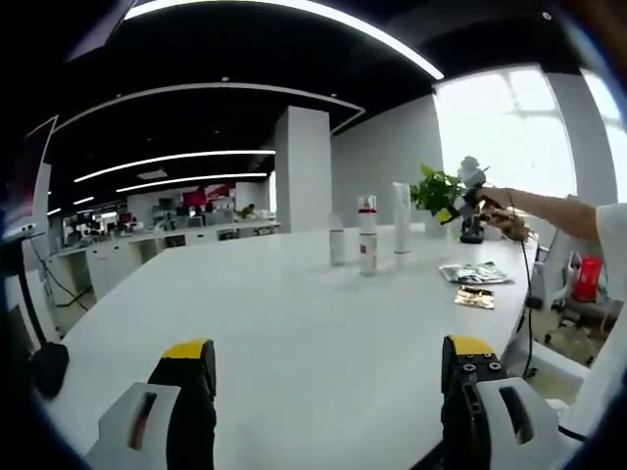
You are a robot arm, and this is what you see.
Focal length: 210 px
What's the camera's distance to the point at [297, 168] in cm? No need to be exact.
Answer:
About 279 centimeters.
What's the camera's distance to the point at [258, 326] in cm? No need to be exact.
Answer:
About 23 centimeters.
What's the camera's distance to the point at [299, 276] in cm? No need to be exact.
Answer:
About 41 centimeters.
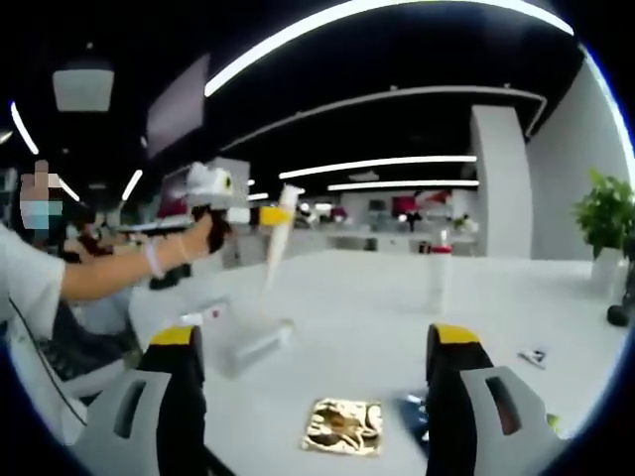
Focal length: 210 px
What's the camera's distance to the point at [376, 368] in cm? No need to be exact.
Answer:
About 21 centimeters.
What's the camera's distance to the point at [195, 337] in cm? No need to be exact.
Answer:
About 8 centimeters.
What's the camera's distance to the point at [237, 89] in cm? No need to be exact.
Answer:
About 241 centimeters.
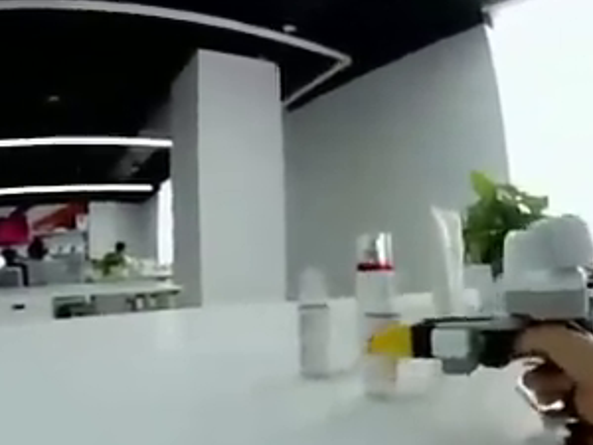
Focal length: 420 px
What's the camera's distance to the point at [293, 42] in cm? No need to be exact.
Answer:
About 304 centimeters.
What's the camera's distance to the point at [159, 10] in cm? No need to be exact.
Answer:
About 248 centimeters.
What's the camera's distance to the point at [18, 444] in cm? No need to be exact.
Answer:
About 23 centimeters.
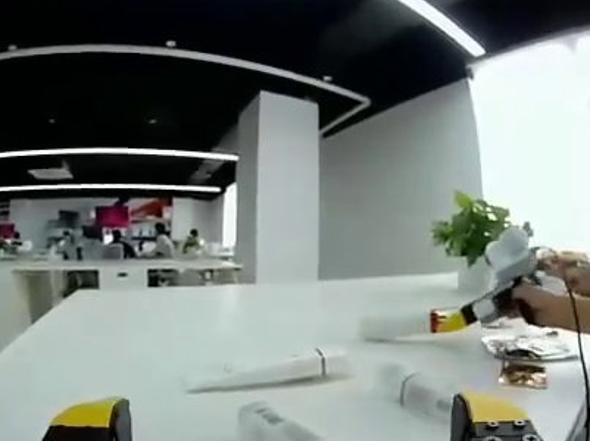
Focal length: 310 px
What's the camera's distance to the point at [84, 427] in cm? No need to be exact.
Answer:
About 6 centimeters.
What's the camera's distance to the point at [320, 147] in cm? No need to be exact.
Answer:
About 419 centimeters.
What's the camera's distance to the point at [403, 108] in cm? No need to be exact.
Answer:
About 296 centimeters.
